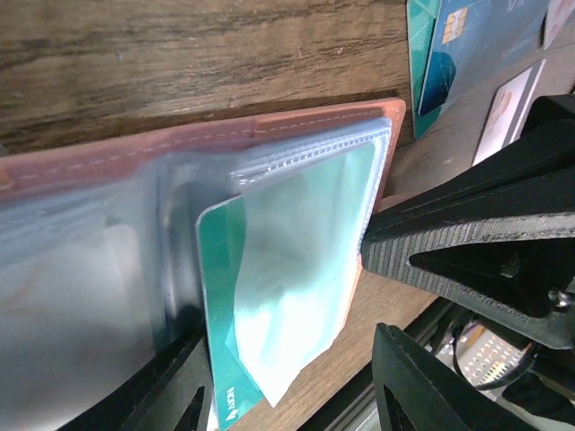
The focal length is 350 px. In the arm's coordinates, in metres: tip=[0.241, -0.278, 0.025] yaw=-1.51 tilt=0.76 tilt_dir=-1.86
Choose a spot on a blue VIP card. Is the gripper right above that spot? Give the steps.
Blue VIP card: at (482, 36)
Spot straight below the gripper: (268, 321)
Offset right in the picture: about 0.105 m
Offset up in the picture: about 0.059 m
Picture right, in the arm's axes = (cos(yaw), sin(yaw)) = (cos(-1.51), sin(-1.51)) = (0.061, -0.998)
Picture up, in the arm's axes = (-sin(yaw), cos(yaw)) = (0.998, 0.061)
Move = offset right * picture right + offset up * picture up = 0.105 * (0.061, -0.998) + 0.059 * (0.998, 0.061) = (0.065, -0.101) m
New position = tip + move = (0.241, -0.278) + (0.065, -0.101) = (0.306, -0.379) m
Distance to move = sqrt(0.065^2 + (-0.101)^2) = 0.120 m
Lined up (within 0.02 m)? 0.120 >= 0.02, so no
